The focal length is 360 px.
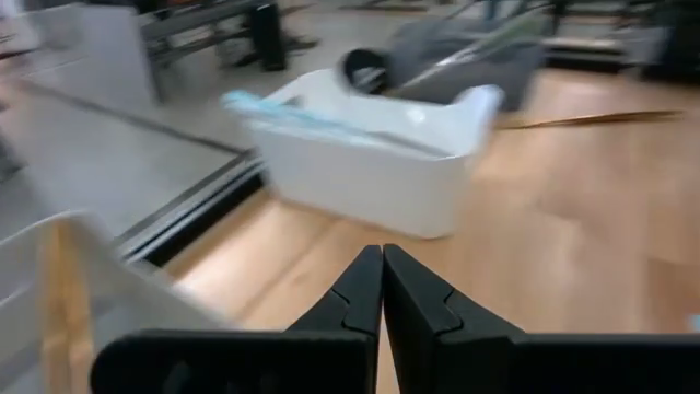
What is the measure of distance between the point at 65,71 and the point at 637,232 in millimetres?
4364

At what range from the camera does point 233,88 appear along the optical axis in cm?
312.3

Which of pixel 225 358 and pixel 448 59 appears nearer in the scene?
pixel 225 358

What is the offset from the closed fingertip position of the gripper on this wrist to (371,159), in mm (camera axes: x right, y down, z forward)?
(3, -49, 146)

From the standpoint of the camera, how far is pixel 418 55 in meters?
0.51

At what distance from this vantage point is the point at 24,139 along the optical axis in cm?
259.1

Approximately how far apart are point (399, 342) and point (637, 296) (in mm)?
232

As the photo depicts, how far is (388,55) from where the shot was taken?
482 mm

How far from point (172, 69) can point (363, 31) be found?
2.18m

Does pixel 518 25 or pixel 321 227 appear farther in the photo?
pixel 518 25

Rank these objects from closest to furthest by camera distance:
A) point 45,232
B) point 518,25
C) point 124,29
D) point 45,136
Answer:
point 45,232, point 518,25, point 45,136, point 124,29

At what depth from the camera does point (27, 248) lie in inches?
7.91

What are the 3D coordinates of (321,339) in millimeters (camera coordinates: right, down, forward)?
(-3, 14, 35)

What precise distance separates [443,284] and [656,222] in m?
0.30

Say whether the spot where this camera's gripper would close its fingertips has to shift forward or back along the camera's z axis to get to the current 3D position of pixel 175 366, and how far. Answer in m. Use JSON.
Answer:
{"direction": "back", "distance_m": 0.075}

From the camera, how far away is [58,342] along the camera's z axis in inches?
7.07

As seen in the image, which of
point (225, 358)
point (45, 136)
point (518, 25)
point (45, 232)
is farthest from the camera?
point (45, 136)

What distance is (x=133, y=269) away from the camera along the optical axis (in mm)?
222

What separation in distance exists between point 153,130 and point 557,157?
2777 mm

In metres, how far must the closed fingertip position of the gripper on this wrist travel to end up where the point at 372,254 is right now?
0.01

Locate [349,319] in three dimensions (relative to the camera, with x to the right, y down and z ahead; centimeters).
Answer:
(-0.1, 2.1, 6.2)

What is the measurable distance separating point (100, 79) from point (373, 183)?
3.83 meters

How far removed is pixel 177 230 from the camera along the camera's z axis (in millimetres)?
291

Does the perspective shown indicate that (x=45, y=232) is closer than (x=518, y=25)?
Yes

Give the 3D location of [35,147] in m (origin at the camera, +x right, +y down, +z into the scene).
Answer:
(-2.242, -0.383, 2.479)

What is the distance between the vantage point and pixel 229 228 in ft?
1.03

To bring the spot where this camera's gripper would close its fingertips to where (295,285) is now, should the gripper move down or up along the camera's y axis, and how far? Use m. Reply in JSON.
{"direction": "down", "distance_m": 0.042}
